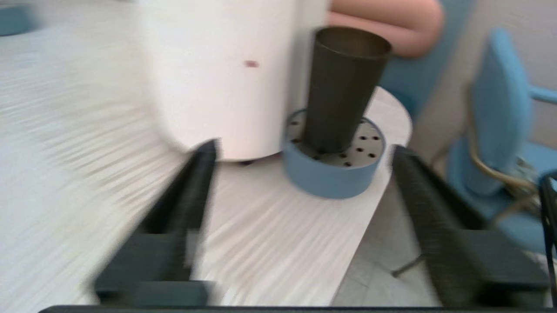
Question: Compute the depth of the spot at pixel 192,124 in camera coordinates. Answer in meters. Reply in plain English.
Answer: Relative to the camera, the spot at pixel 192,124 sits at a depth of 0.341 m.

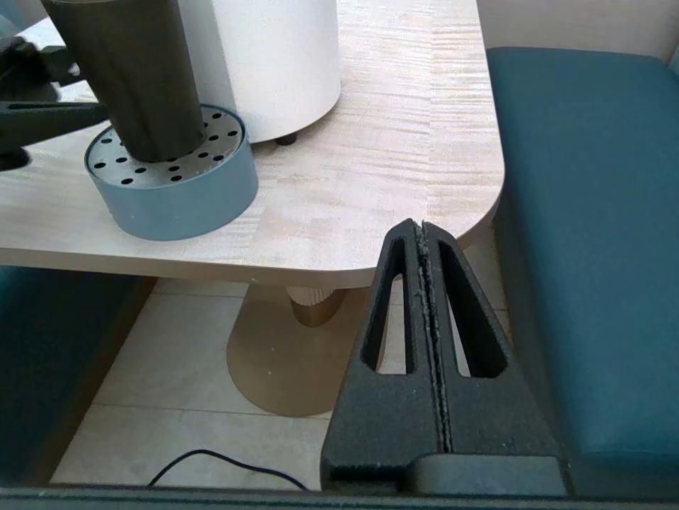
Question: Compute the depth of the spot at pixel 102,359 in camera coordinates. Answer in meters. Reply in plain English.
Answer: Relative to the camera, the spot at pixel 102,359 sits at a depth of 1.097 m.

